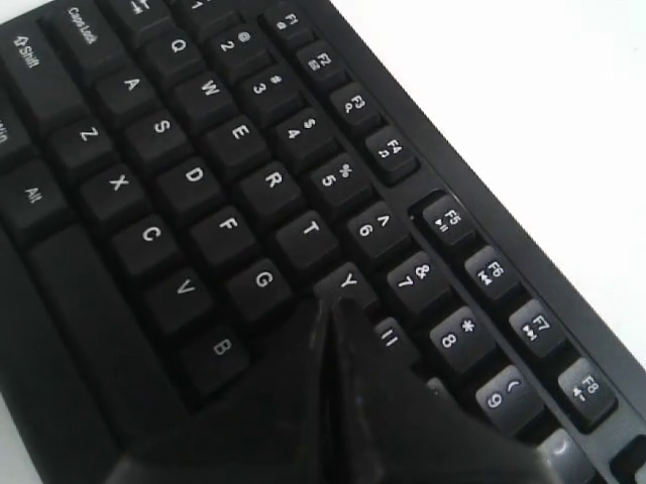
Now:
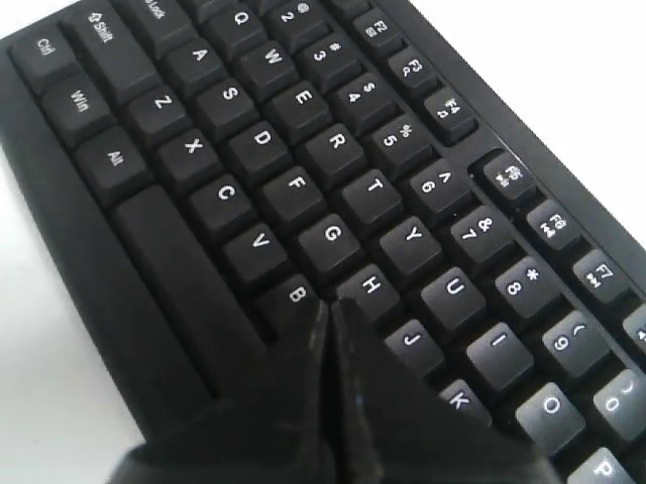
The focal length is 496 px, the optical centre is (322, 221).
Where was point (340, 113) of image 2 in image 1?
[278, 150]
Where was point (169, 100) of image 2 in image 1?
[95, 132]
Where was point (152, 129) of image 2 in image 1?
[75, 163]
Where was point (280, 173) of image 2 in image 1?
[210, 214]
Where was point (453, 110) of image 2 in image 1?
[395, 150]
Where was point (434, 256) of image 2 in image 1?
[368, 305]
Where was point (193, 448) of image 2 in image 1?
on the gripper
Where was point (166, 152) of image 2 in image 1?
[88, 189]
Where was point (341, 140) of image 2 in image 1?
[278, 179]
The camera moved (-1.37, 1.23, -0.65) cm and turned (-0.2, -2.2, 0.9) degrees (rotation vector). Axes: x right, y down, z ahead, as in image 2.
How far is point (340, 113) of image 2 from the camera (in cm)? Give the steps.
Match in image 1: (278, 150)
Lens distortion: small
Corrected for the turn = (278, 150) rotated by (0.2, 2.2, -0.9) degrees = (296, 149)
Shift in x = 296 - 340 = -44 px
Pixels from centre = 296 - 322 = -26 px
Depth = (focal length * move right - pixels from centre * move ahead) / shift = (496 * (-1.37) - (-26) * (-0.65)) / (-44) = (-679.52 - 16.9) / (-44) = -696.42 / (-44) = 15.8 cm
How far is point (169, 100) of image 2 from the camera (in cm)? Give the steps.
Match in image 1: (95, 132)
Lens distortion: small
Corrected for the turn = (95, 132) rotated by (0.2, 2.2, -0.9) degrees = (116, 135)
Shift in x = 116 - 169 = -53 px
Pixels from centre = 116 - 322 = -206 px
Depth = (focal length * move right - pixels from centre * move ahead) / shift = (496 * (-1.37) - (-206) * (-0.65)) / (-53) = (-679.52 - 133.9) / (-53) = -813.42 / (-53) = 15.3 cm
